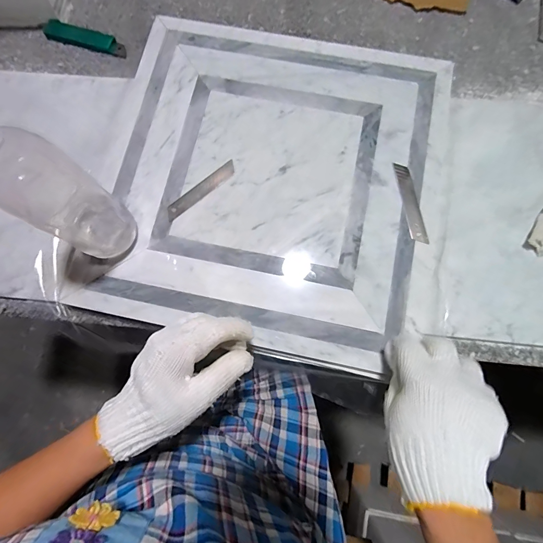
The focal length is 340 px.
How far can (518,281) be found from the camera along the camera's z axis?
0.391 meters

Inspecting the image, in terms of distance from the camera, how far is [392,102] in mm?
432

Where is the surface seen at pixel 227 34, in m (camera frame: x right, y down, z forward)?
(-0.060, -0.324, 0.464)

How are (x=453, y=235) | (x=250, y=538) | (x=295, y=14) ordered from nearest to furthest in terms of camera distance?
(x=250, y=538), (x=453, y=235), (x=295, y=14)

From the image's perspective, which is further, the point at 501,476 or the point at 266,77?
the point at 501,476

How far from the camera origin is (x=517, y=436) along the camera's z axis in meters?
1.188

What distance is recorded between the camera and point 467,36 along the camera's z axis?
483 mm

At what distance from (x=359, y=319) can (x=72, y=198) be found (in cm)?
32.8

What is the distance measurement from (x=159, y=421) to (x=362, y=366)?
20.7cm

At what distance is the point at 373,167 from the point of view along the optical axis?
412mm

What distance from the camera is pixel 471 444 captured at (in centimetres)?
25.7

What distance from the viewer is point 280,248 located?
391 mm

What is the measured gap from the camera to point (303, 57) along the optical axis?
1.466 feet

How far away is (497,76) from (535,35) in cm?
9.6

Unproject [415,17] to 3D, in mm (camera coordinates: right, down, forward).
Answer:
(207, -365, 489)

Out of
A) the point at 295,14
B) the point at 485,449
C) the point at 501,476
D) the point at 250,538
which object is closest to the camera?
the point at 250,538

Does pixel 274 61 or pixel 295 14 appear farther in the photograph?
pixel 295 14

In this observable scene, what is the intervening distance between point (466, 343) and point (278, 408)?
238mm

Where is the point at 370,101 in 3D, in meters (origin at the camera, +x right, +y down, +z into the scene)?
(0.126, -0.217, 0.433)

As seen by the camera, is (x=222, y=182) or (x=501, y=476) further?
(x=501, y=476)

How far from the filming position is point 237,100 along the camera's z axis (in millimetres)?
437

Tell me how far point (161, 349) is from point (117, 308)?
0.449 feet

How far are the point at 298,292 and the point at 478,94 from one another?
368 millimetres
